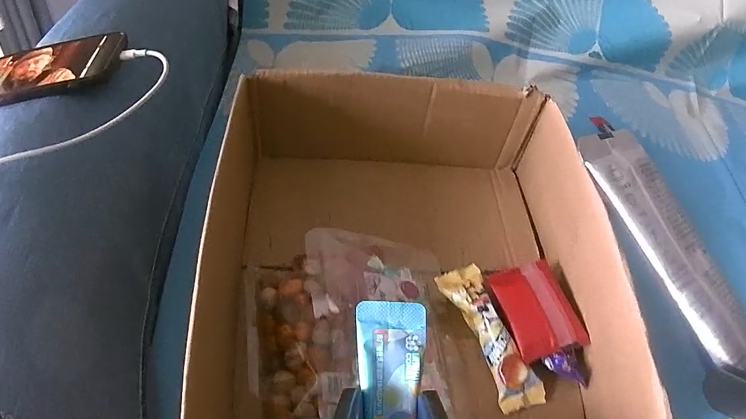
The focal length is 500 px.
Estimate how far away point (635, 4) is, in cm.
58.8
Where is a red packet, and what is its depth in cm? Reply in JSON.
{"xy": [543, 322], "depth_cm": 36.8}
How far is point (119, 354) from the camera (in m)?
0.301
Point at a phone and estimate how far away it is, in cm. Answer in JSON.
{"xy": [54, 69], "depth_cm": 31.2}
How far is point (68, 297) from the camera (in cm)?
26.4
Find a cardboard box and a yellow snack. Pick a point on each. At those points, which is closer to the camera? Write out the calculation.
Cardboard box: pixel (466, 173), depth ≈ 49.2 cm
Yellow snack: pixel (521, 388), depth ≈ 35.6 cm
Depths: 35.6 < 49.2
Closer: yellow snack
